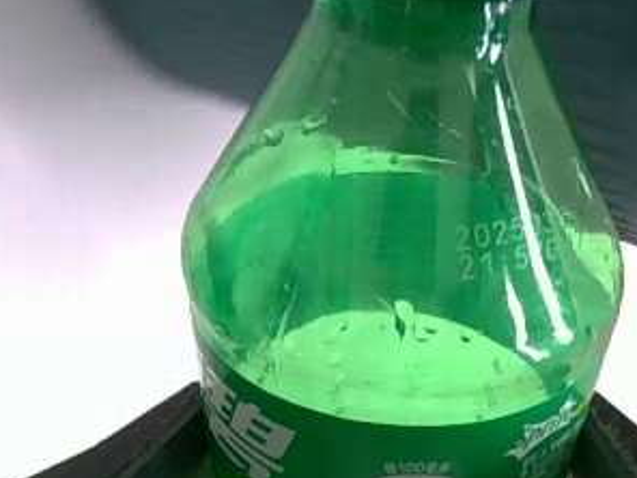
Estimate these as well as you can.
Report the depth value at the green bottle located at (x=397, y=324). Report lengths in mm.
about 96 mm
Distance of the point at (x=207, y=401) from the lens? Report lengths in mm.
about 117 mm
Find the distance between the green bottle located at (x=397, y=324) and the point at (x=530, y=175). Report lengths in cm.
about 2.3 cm
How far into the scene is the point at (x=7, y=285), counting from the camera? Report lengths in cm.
about 32.3 cm
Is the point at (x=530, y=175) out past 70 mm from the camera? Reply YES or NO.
YES
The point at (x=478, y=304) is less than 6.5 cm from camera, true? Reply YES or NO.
NO
